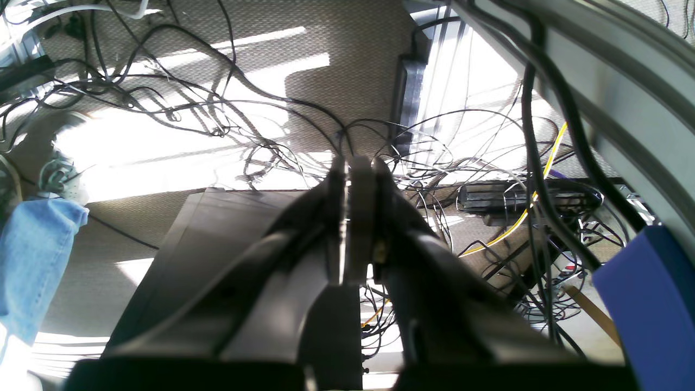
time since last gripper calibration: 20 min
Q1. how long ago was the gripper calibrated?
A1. 20 minutes ago

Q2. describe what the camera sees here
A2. A messy tangle of mostly black cables on a sunlit floor, with the dark gripper in front, a dark flat-sided object beneath it, blue fabric at the left and a blue boxy object at the right.

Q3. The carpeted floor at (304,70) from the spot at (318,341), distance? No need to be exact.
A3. 0.52 m

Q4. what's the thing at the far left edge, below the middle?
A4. light blue cloth

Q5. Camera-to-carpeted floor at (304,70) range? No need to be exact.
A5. 0.60 m

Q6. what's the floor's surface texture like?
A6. It has a fine, speckled, woven-looking carpet texture.

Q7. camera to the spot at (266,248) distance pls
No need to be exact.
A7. 0.08 m

